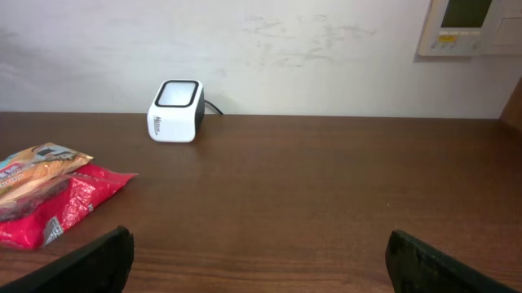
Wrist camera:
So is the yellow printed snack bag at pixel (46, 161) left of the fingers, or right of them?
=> Left, no doubt.
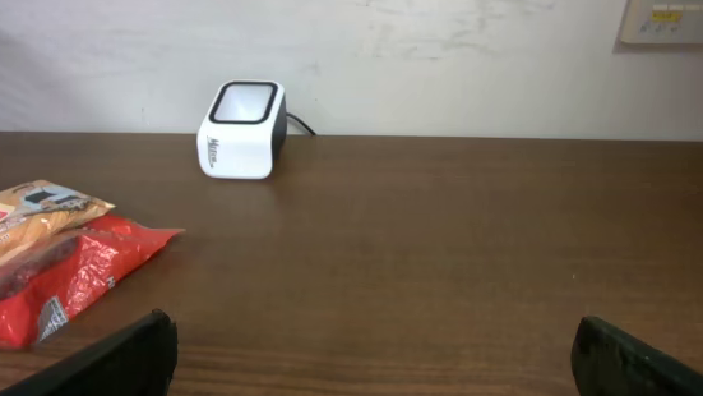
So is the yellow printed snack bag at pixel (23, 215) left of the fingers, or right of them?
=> Left, no doubt.
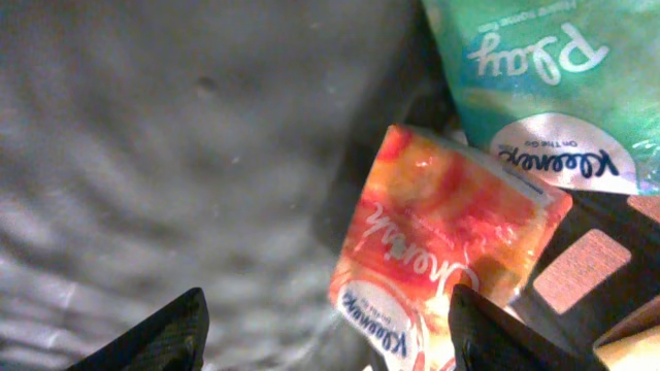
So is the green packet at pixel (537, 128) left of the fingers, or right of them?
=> Right, no doubt.
